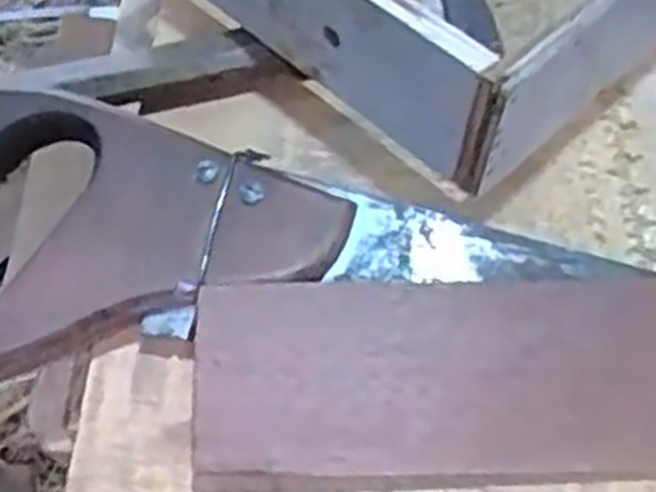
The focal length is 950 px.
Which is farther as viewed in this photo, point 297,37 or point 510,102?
point 297,37

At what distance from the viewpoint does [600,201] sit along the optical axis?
1.023 feet

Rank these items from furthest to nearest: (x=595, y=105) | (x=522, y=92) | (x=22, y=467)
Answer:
(x=22, y=467)
(x=595, y=105)
(x=522, y=92)

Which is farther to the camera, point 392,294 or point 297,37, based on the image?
point 297,37

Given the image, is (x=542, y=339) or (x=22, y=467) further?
(x=22, y=467)

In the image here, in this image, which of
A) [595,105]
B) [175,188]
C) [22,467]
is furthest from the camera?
[22,467]

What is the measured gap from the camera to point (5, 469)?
523 mm

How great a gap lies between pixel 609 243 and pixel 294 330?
0.11 meters

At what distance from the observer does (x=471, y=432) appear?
26.7 centimetres

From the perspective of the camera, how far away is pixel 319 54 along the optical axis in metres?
0.30

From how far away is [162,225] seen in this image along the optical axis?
0.936 feet

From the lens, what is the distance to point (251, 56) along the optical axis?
325 millimetres

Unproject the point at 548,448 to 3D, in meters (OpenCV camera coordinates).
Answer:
(0.059, 0.054, 0.267)

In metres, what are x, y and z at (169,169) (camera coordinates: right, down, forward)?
(-0.049, -0.024, 0.291)

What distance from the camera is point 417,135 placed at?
11.45 inches

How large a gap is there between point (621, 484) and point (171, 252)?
0.14 m

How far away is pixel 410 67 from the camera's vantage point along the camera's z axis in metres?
0.27

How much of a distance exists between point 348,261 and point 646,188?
10.2cm

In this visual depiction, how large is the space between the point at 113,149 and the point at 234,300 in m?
0.07

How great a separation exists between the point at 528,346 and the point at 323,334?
57 mm

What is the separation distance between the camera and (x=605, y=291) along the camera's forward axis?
277 mm

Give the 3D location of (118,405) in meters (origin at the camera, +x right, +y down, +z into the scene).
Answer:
(-0.062, 0.046, 0.286)

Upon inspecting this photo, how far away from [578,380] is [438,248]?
55 millimetres
